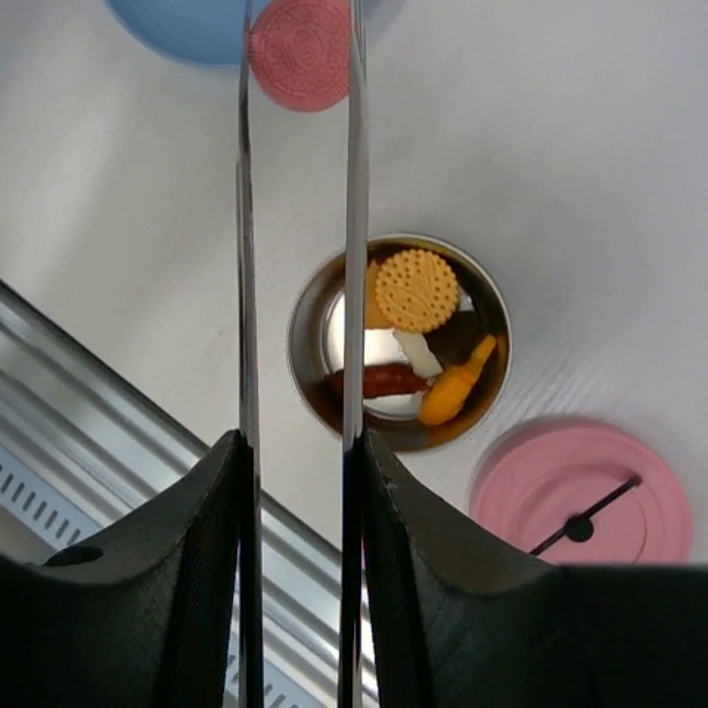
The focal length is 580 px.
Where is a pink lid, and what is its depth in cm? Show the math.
Position in the image: (553, 475)
Edges: (474, 491), (682, 491)
Apparent size = 682 − 474 = 208 px
Real size ≈ 11.6 cm
Distance from the camera = focal length × real size ÷ apparent size = 580 × 11.6 ÷ 208 = 32.3 cm
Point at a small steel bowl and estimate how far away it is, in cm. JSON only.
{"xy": [317, 325], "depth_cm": 35.6}
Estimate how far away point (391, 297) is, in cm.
32.8
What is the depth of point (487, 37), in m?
0.338
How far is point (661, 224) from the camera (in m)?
0.329
